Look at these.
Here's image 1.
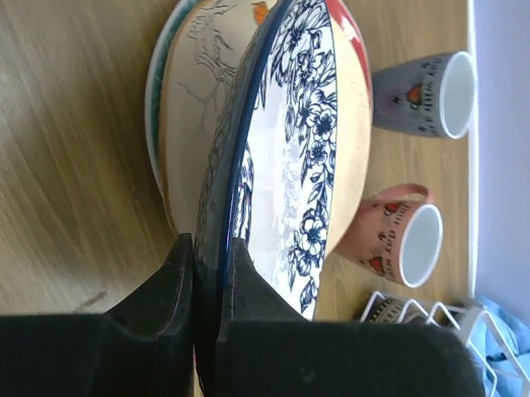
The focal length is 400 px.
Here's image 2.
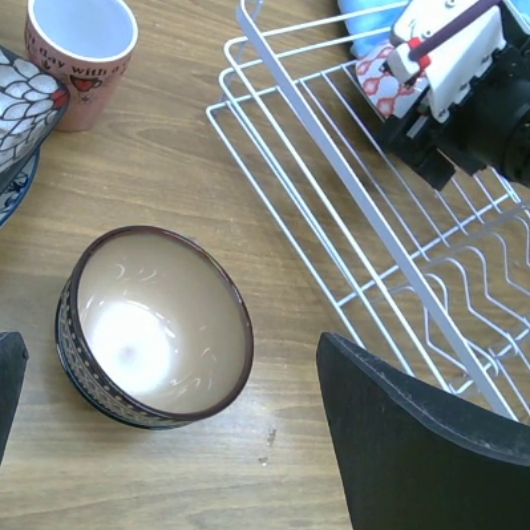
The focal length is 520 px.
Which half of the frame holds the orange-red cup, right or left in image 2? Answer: Left
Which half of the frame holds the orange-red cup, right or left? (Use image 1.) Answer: Right
